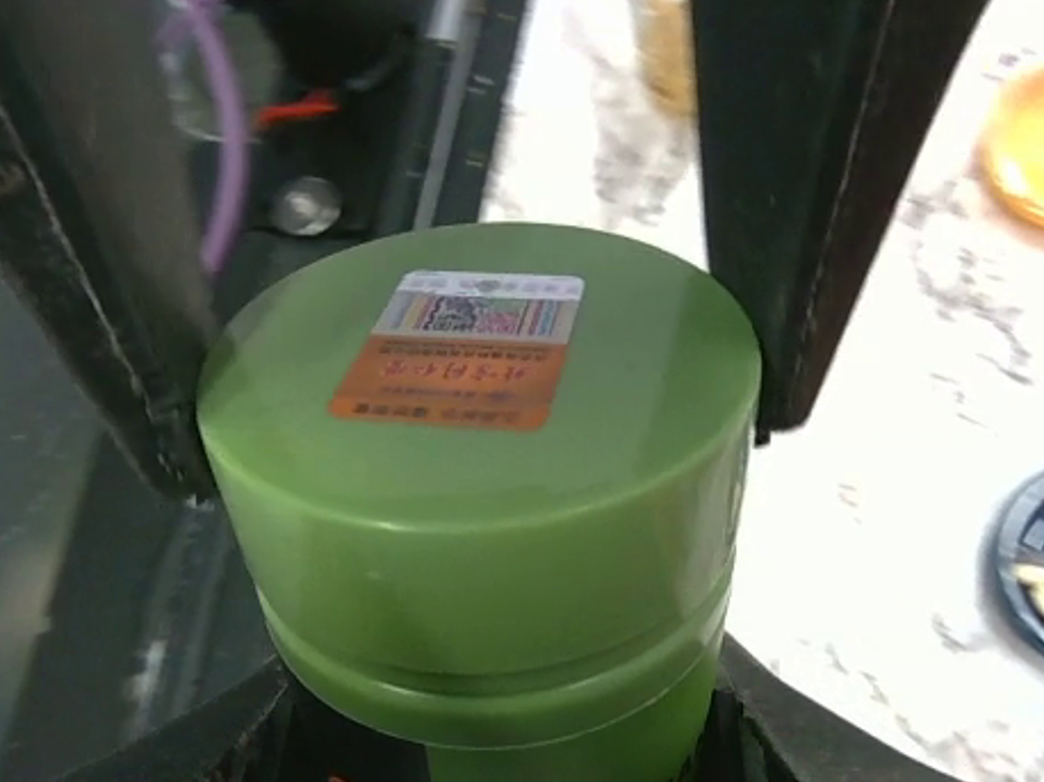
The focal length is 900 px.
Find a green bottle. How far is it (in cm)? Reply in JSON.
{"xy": [477, 429], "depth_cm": 6.8}
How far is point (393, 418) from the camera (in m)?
0.070
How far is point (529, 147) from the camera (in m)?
0.403
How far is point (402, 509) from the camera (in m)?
0.063
